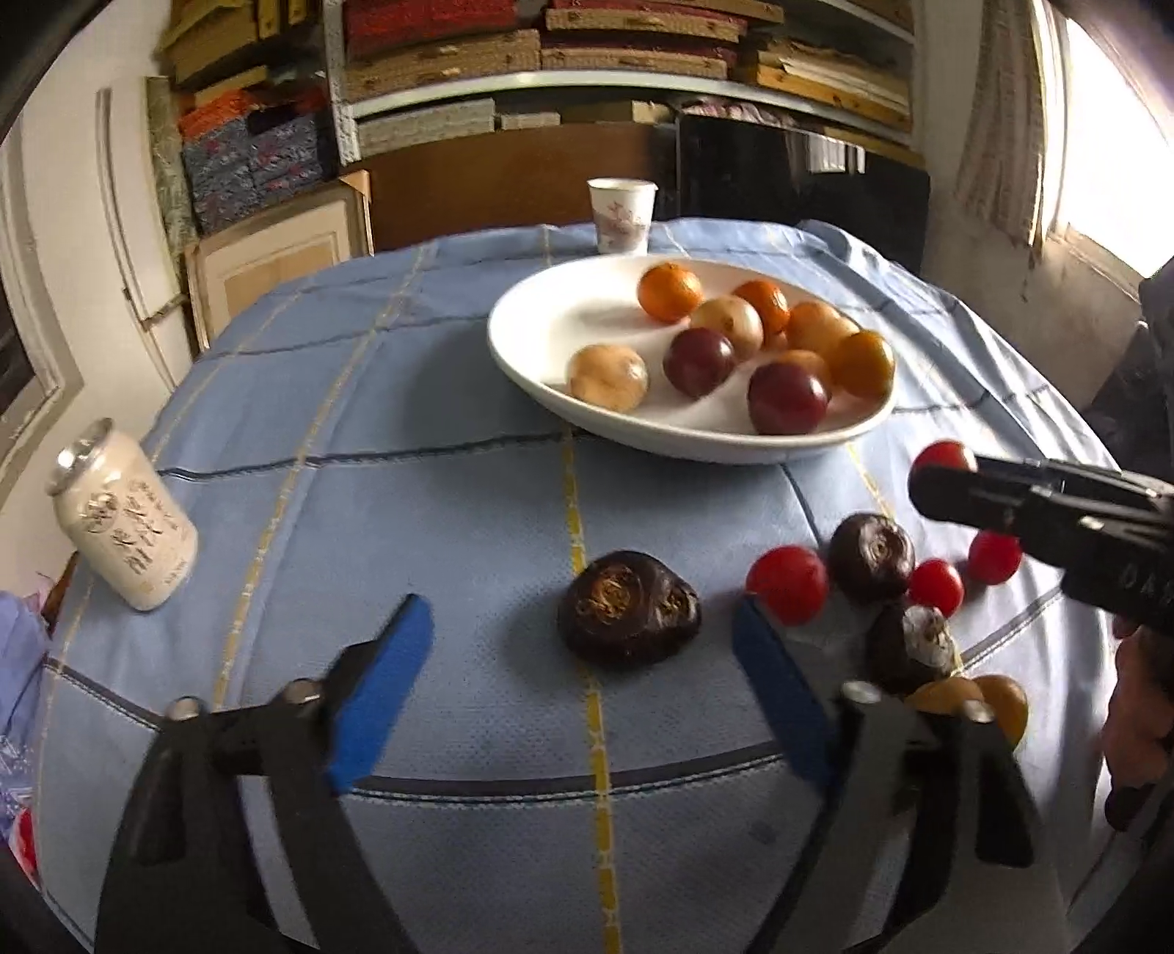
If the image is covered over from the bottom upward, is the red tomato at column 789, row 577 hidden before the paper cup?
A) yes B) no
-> A
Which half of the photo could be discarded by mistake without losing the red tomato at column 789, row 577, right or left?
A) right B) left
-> B
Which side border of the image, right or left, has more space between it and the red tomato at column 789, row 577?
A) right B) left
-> B
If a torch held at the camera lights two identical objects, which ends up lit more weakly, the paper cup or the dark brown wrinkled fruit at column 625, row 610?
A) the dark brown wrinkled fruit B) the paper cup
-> B
